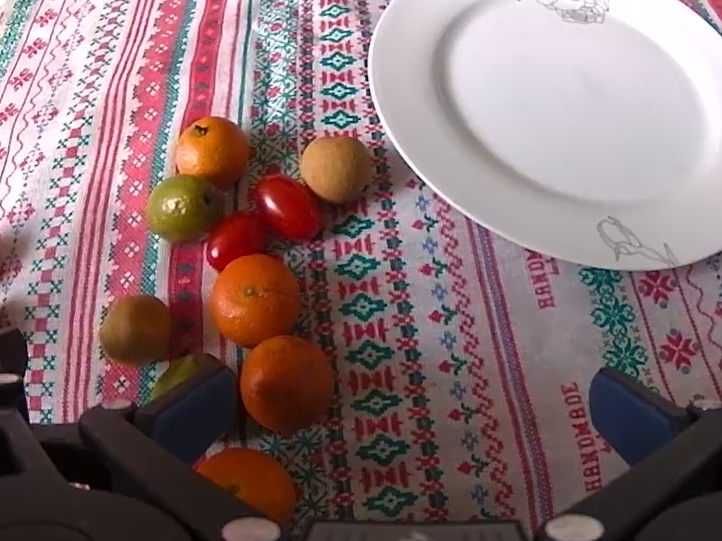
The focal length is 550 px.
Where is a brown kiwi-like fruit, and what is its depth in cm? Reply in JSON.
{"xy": [138, 323], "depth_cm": 18.1}
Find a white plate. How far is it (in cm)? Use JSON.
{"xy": [548, 90], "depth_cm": 26.0}
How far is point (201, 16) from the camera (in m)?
0.285
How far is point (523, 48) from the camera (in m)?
0.273
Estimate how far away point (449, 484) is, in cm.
17.5
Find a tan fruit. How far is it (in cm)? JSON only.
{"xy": [335, 163], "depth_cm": 21.3}
